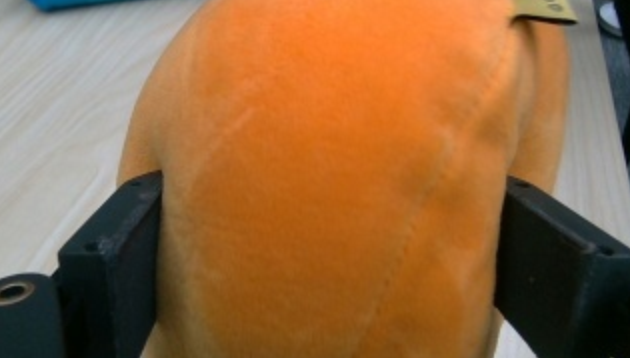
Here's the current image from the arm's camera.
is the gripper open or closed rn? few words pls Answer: Partly open, jaws apart
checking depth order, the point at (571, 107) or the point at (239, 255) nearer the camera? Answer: point at (239, 255)
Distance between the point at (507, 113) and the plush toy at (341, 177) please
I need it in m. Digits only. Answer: 0.033
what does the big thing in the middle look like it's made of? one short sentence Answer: It looks like soft, fuzzy plush fabric.
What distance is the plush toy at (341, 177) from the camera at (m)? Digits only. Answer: 0.065
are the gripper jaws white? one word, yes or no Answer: No
